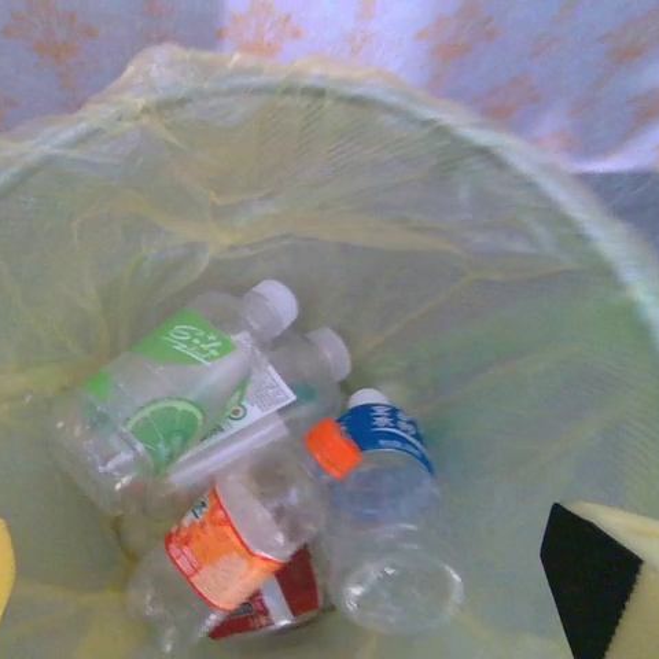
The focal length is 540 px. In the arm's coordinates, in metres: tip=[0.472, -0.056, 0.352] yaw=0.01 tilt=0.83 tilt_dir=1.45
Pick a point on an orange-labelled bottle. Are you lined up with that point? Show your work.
Orange-labelled bottle: pixel (227, 549)
Going straight down, the gripper lands at: (229, 537)
Offset right in the picture: about -0.001 m
Offset up in the picture: about -0.006 m
Picture right, in the arm's axes = (cos(yaw), sin(yaw)) = (cos(0.01), sin(0.01)) = (1.000, 0.010)
Picture up, in the arm's axes = (-sin(yaw), cos(yaw)) = (-0.010, 1.000)
Move = offset right * picture right + offset up * picture up = -0.001 * (1.000, 0.010) + (-0.006) * (-0.010, 1.000) = (-0.001, -0.006) m
New position = tip + move = (0.472, -0.056) + (-0.001, -0.006) = (0.471, -0.062) m
Length of the move = sqrt((-0.001)^2 + (-0.006)^2) = 0.006 m
Lined up (within 0.02 m)? 0.006 < 0.02, so yes
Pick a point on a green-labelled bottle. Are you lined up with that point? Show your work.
Green-labelled bottle: pixel (172, 391)
Going straight down, the gripper lands at: (229, 537)
Offset right in the picture: about -0.030 m
Offset up in the picture: about 0.066 m
Picture right, in the arm's axes = (cos(yaw), sin(yaw)) = (cos(0.01), sin(0.01)) = (1.000, 0.010)
Picture up, in the arm's axes = (-sin(yaw), cos(yaw)) = (-0.010, 1.000)
Move = offset right * picture right + offset up * picture up = -0.030 * (1.000, 0.010) + 0.066 * (-0.010, 1.000) = (-0.031, 0.066) m
New position = tip + move = (0.472, -0.056) + (-0.031, 0.066) = (0.441, 0.010) m
Length of the move = sqrt((-0.031)^2 + 0.066^2) = 0.073 m
Lined up (within 0.02 m)? 0.073 >= 0.02, so no
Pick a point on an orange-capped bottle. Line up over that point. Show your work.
Orange-capped bottle: pixel (286, 492)
Going straight down, the gripper lands at: (229, 537)
Offset right in the picture: about 0.030 m
Offset up in the picture: about 0.023 m
Picture right, in the arm's axes = (cos(yaw), sin(yaw)) = (cos(0.01), sin(0.01)) = (1.000, 0.010)
Picture up, in the arm's axes = (-sin(yaw), cos(yaw)) = (-0.010, 1.000)
Move = offset right * picture right + offset up * picture up = 0.030 * (1.000, 0.010) + 0.023 * (-0.010, 1.000) = (0.030, 0.023) m
New position = tip + move = (0.472, -0.056) + (0.030, 0.023) = (0.502, -0.033) m
Length of the move = sqrt(0.030^2 + 0.023^2) = 0.038 m
Lined up before the move (within 0.02 m)? 0.038 >= 0.02, so no
